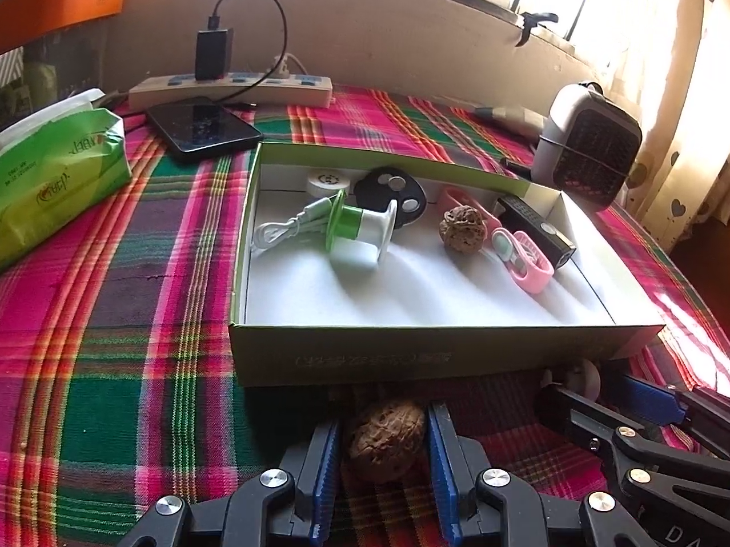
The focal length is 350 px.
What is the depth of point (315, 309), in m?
0.16
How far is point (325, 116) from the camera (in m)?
0.33
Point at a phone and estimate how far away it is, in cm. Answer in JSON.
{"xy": [197, 130], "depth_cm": 24.1}
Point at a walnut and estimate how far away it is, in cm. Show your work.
Location: (384, 439)
Edge pixels: (353, 423), (417, 455)
Size in the image = sqrt((417 - 353)^2 + (455 - 423)^2) = 72 px
Actual size: about 2.3 cm
Depth = focal length * actual size / size in the image = 350 * 2.3 / 72 = 11.2 cm
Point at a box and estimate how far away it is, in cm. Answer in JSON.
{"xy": [429, 308], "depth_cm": 17.7}
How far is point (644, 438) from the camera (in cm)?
9.3
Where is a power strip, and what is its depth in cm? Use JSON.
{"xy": [299, 89], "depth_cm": 33.2}
